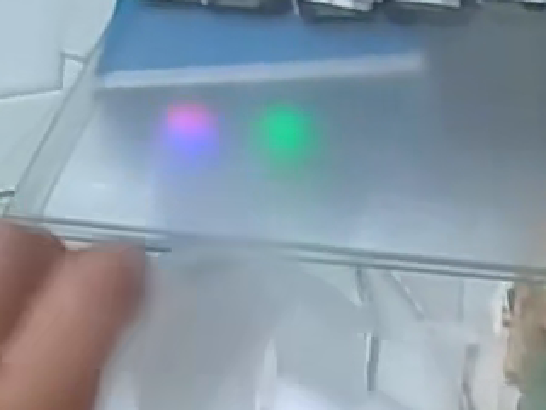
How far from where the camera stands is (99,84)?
1.560ft

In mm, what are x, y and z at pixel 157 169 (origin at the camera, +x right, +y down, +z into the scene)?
(-57, -18, 484)

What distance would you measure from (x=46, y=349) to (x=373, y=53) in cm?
28.7

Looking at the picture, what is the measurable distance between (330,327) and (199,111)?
126mm

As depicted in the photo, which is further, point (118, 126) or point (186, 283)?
point (118, 126)

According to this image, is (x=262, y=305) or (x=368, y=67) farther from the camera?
(x=368, y=67)

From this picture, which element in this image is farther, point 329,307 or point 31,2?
point 31,2

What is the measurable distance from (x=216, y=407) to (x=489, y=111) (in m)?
0.20

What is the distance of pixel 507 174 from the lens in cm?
47.6

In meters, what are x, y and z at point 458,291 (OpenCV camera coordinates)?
(0.093, 0.043, 0.481)

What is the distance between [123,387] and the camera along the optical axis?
1.153ft

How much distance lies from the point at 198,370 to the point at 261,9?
199 mm

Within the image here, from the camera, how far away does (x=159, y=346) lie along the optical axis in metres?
0.36

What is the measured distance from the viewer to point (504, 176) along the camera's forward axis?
0.48 meters

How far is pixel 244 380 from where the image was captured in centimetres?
37.9

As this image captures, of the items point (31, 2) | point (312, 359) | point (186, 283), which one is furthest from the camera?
point (31, 2)

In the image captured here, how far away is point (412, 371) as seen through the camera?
0.45 m

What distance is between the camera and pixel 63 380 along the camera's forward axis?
0.24m

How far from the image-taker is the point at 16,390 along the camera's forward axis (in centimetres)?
22.9

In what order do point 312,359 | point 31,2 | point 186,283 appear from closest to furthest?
point 186,283
point 312,359
point 31,2

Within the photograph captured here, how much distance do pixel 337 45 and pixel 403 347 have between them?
15.2cm

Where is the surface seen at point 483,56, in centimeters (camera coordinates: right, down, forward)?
(10.4, -7.3, 46.8)

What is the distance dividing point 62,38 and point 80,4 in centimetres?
3.6
